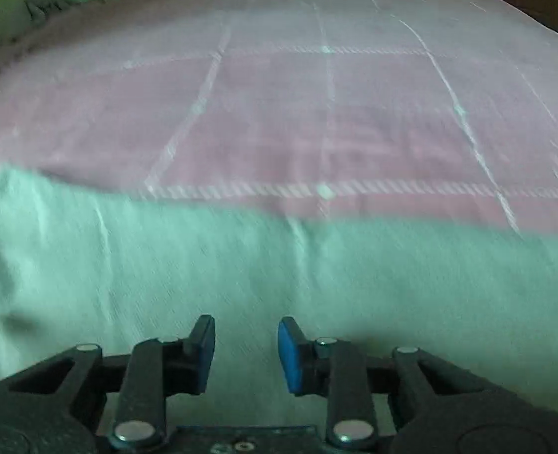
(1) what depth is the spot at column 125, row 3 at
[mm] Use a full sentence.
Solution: The z-distance from the camera to the spot at column 125, row 3 is 990 mm.
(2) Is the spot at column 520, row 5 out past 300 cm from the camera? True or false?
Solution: False.
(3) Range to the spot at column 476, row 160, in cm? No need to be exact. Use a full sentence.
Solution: The spot at column 476, row 160 has a depth from the camera of 30 cm.
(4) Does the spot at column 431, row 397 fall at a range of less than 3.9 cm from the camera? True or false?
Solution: False.
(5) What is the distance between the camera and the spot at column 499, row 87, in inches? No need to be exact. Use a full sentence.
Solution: The camera is separated from the spot at column 499, row 87 by 15 in.
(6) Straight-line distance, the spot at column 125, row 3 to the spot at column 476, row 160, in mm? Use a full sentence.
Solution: Taking depth into account, the spot at column 125, row 3 and the spot at column 476, row 160 are 1181 mm apart.
